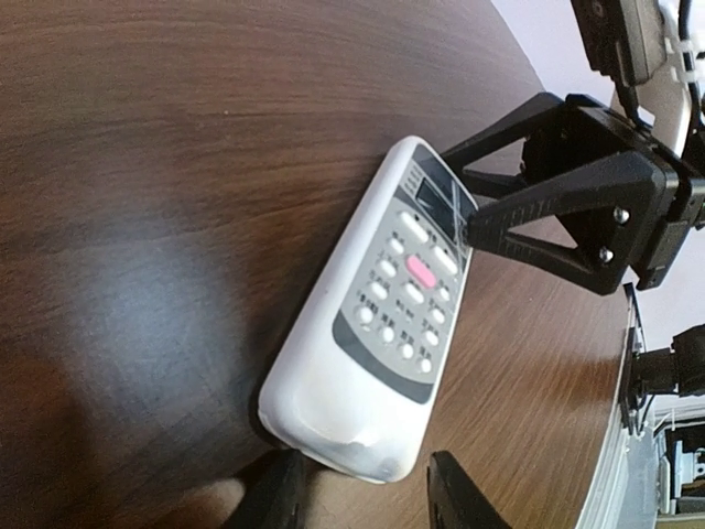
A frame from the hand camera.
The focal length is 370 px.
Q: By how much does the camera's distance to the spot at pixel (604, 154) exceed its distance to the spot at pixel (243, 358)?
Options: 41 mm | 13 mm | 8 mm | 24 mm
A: 41 mm
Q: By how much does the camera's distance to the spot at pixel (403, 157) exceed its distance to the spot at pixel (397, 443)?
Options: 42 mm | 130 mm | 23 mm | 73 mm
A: 42 mm
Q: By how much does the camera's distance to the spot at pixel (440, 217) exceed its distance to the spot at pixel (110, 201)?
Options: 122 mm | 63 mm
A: 63 mm
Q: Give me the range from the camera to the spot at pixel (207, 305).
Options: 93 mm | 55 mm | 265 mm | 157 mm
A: 93 mm
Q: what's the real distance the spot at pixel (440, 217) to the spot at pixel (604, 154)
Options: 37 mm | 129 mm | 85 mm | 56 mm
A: 85 mm
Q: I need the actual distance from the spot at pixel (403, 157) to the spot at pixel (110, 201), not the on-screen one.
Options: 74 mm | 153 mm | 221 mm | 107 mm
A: 107 mm
